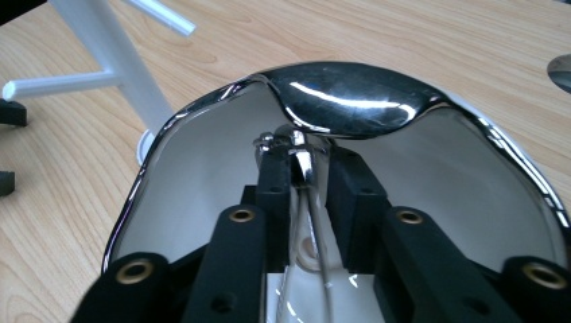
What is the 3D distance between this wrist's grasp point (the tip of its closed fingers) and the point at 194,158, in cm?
4.6

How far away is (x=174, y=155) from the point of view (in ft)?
0.36

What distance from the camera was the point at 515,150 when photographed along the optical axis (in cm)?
7.5

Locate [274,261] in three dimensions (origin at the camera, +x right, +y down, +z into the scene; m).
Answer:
(-0.003, 0.026, 0.077)

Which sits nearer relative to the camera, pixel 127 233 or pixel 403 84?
pixel 403 84

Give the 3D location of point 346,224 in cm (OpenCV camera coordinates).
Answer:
(1.7, 1.7, 8.0)

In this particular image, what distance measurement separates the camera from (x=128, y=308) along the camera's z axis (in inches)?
1.98

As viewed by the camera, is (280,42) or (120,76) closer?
(120,76)

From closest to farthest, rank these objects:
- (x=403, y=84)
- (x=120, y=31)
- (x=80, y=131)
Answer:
(x=403, y=84), (x=120, y=31), (x=80, y=131)

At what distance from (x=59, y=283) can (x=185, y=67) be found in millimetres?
195

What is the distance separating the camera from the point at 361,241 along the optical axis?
7.8 cm

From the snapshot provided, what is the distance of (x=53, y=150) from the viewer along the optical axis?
242mm

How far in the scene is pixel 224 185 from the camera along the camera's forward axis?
0.13m

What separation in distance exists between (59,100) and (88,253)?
16.9 cm

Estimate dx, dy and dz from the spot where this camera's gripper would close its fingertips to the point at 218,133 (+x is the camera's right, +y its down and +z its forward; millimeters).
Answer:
(-35, -17, 3)

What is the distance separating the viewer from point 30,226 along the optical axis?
206 millimetres

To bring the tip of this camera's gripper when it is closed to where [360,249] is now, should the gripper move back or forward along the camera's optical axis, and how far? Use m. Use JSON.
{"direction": "back", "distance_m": 0.034}

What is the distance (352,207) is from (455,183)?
0.135 ft

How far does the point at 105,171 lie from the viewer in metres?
0.22

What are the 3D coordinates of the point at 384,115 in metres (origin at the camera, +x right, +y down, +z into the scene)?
(0.024, -0.011, 0.072)

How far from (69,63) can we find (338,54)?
0.907ft

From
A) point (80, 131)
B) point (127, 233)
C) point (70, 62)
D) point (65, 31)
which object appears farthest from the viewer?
point (65, 31)

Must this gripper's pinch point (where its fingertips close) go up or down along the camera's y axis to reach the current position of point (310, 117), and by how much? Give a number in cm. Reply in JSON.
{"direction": "up", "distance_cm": 1.8}

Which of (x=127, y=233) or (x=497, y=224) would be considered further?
(x=127, y=233)

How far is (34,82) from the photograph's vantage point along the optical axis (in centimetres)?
11.3

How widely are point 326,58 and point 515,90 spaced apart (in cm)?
14.6

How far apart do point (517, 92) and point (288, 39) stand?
191 mm
